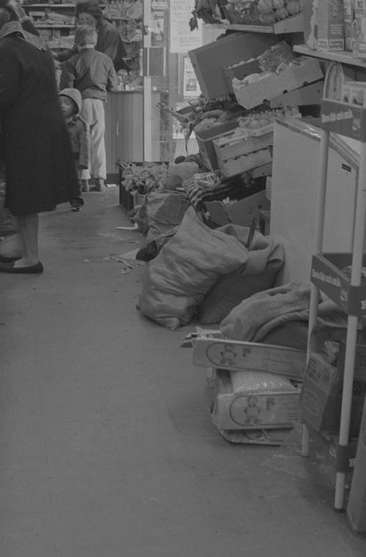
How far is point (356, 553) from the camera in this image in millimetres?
3350

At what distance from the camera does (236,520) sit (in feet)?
11.7

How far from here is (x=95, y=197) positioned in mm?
10659

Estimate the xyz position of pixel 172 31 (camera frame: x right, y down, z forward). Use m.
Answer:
(-0.12, -2.66, 10.38)

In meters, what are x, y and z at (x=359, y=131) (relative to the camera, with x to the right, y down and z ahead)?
(0.62, -0.51, 3.40)

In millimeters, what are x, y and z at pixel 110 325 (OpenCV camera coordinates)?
(-462, 297, 6033)

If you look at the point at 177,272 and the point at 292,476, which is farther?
the point at 177,272

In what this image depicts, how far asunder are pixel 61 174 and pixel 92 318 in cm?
139

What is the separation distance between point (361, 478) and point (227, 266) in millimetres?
2459

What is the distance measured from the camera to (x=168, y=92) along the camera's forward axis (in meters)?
10.5

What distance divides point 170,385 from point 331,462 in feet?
4.02

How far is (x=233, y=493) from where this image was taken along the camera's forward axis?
378 cm

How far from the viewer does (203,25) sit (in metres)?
10.4

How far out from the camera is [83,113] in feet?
34.3

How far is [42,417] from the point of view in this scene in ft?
14.9

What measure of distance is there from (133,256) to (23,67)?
181cm

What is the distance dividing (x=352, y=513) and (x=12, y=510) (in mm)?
1283

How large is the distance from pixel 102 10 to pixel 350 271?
9.16m

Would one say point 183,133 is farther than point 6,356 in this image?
Yes

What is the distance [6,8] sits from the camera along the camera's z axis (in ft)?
22.0

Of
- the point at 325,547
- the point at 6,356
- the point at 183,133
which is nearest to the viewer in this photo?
the point at 325,547

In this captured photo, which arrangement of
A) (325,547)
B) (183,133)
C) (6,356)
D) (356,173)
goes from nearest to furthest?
(325,547)
(356,173)
(6,356)
(183,133)

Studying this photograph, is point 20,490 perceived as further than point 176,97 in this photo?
No
